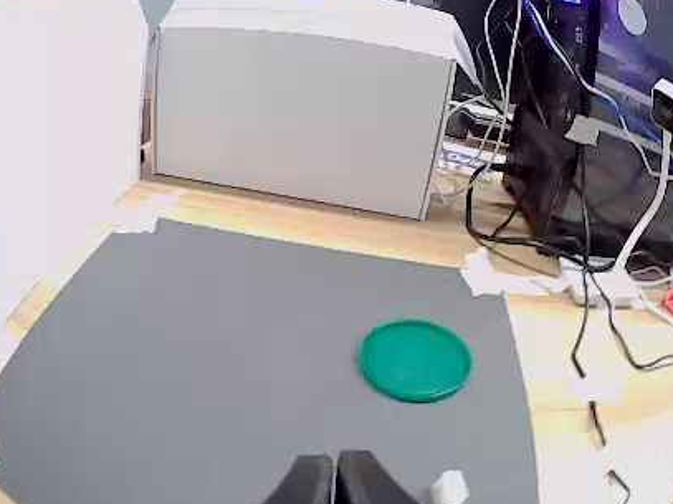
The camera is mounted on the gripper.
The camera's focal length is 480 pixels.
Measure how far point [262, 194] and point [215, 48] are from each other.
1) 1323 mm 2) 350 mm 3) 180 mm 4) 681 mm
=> 3
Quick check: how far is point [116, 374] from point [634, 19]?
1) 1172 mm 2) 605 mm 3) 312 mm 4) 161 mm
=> 2
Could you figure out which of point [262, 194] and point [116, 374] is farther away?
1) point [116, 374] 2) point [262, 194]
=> 2
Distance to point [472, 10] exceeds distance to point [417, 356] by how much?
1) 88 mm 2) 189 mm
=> 2
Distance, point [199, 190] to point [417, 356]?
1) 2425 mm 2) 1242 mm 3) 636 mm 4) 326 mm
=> 4
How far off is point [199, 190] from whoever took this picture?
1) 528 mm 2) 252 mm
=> 1
